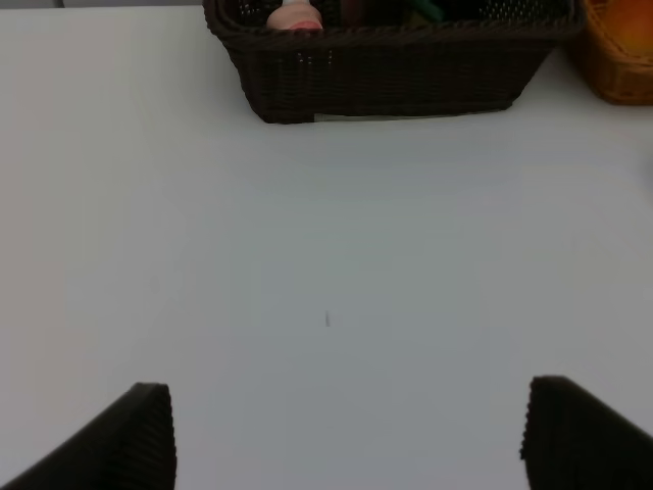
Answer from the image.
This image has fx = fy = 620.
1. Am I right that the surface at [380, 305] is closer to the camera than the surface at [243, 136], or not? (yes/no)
Yes
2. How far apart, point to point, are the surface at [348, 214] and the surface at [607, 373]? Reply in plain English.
Around 222 millimeters.
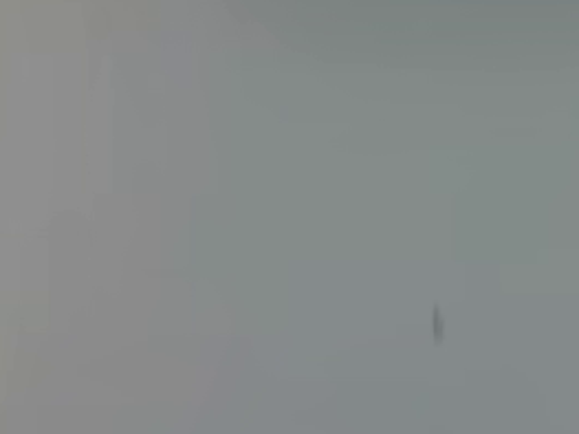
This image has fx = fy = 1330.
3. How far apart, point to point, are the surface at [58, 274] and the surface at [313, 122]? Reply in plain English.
Around 106 millimeters.
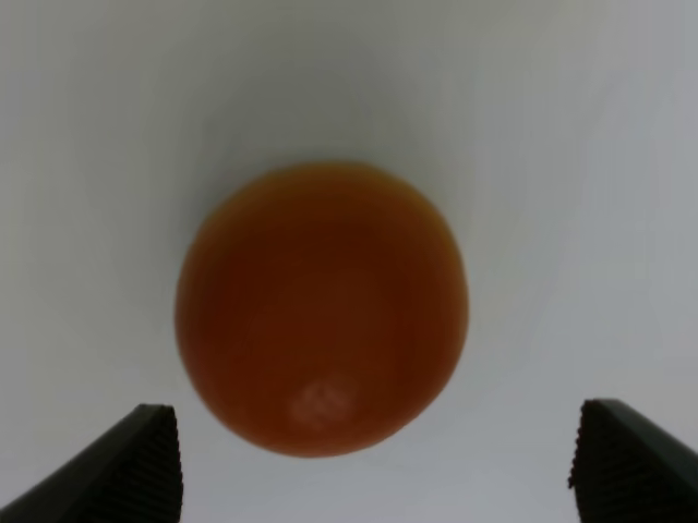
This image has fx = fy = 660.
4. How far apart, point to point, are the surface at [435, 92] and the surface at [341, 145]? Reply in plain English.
Around 24 millimeters.
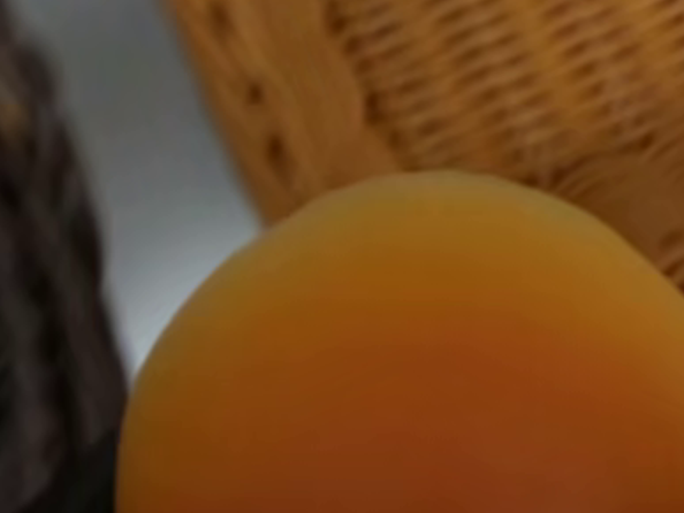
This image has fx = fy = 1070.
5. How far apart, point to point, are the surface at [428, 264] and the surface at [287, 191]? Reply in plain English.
Around 95 millimeters.
